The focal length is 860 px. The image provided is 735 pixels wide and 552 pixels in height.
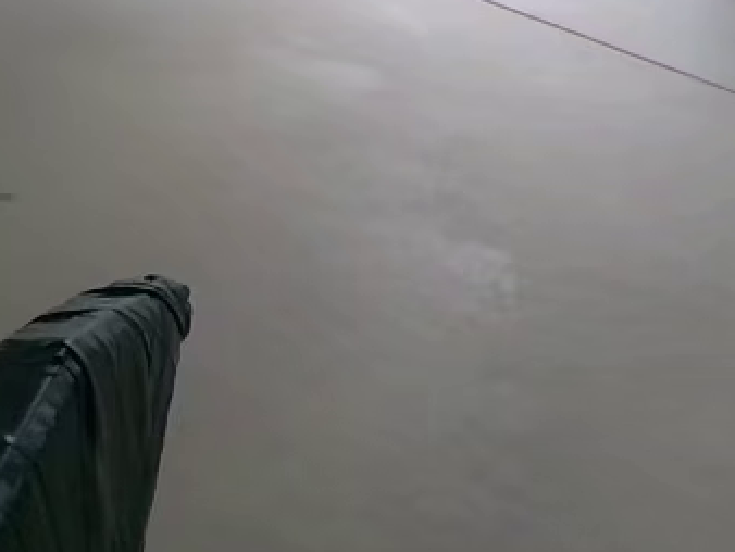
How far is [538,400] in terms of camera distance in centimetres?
20.3

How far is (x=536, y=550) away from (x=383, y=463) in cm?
3.6

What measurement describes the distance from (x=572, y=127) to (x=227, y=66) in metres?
0.124

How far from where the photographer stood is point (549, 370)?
0.211 metres

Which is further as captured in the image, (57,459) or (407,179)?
(407,179)

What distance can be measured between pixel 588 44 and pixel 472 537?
24.1 centimetres

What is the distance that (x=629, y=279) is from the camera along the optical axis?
0.240 meters

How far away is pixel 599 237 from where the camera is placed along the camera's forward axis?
253 millimetres

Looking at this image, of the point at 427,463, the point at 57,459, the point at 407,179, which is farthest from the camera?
the point at 407,179

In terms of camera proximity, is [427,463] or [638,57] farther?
[638,57]

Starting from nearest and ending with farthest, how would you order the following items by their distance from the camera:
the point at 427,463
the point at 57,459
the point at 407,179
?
the point at 57,459 → the point at 427,463 → the point at 407,179

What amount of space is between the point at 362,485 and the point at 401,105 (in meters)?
0.156

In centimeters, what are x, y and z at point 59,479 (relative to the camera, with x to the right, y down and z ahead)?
(-2.4, 1.6, 6.7)

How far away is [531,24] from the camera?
1.172ft

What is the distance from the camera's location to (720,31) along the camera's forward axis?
37.4cm

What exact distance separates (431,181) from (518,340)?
68mm

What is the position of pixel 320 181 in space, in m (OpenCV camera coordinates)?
(-0.014, -0.028, 0.258)

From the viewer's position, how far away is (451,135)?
0.938ft

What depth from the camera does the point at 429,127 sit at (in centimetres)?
28.8

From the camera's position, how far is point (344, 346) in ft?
0.687

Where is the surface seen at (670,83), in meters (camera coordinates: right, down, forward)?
(0.120, -0.076, 0.331)

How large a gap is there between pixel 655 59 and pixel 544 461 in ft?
0.714
